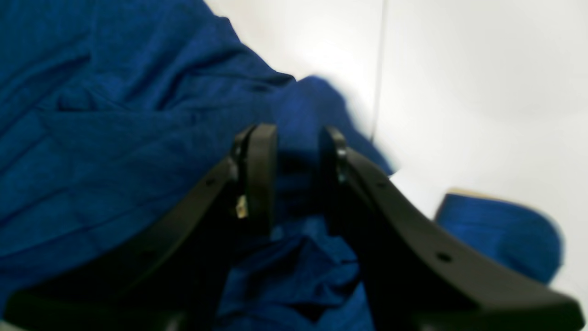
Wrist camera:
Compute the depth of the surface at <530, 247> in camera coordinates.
15.7 cm
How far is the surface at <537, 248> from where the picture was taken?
15.8 cm
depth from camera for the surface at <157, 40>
14.5 cm
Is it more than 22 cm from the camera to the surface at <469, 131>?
no
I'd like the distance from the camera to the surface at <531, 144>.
17.4 cm
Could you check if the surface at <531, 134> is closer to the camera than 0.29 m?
yes
